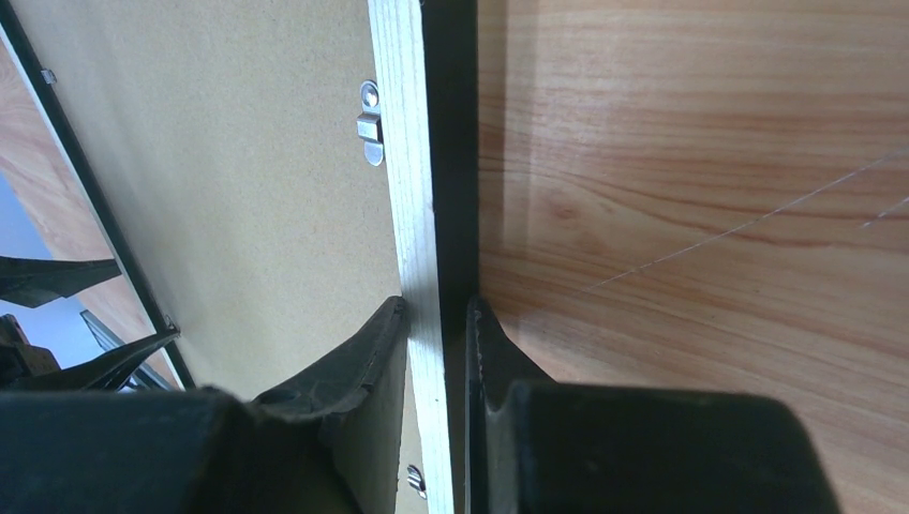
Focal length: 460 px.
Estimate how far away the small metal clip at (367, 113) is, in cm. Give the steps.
Physical span ≈ 2.4 cm
Edges: (365, 81), (372, 164)
Span in the image = √((372 - 365)² + (164 - 81)²) = 83 px
Distance = focal length · physical span / span in the image = 460 · 2.4 / 83 = 13.3 cm
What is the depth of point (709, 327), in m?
0.11
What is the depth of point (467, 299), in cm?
14.2
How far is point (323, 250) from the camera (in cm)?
18.6
